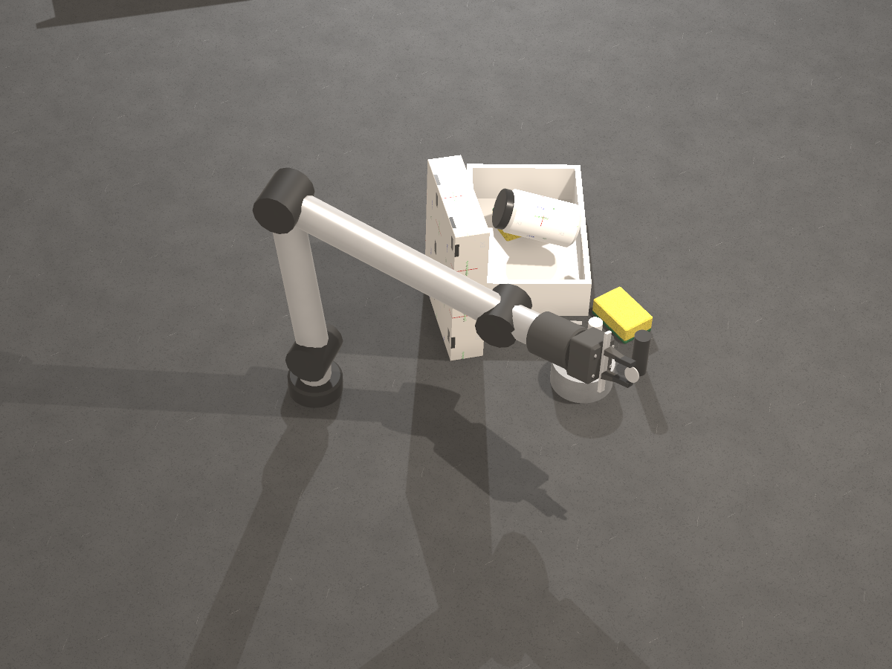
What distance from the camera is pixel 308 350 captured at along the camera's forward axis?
3073 millimetres

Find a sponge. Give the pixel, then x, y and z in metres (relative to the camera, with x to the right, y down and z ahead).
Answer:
[621,314], at (0.292, -0.033, 3.272)

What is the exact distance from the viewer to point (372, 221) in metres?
3.46

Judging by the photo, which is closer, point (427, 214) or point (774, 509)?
point (774, 509)

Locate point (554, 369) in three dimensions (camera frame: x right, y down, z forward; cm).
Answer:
(17.4, 5.7, 316.9)

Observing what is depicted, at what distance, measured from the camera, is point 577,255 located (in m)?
3.40

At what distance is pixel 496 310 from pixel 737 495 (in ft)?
1.56

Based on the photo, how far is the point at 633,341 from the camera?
125.27 inches

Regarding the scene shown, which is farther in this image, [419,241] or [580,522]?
[419,241]

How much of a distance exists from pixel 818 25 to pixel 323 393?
4.576ft

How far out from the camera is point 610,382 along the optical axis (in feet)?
10.43

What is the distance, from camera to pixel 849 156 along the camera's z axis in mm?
3621

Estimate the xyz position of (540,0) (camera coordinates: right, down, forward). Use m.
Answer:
(0.188, -0.667, 3.931)

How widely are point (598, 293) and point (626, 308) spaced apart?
8.8 centimetres

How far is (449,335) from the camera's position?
126.35 inches

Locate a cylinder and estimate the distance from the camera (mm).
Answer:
(641, 350), 3177 mm

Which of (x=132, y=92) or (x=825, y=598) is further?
(x=132, y=92)

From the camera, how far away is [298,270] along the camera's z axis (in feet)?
9.74

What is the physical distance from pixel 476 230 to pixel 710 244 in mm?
575
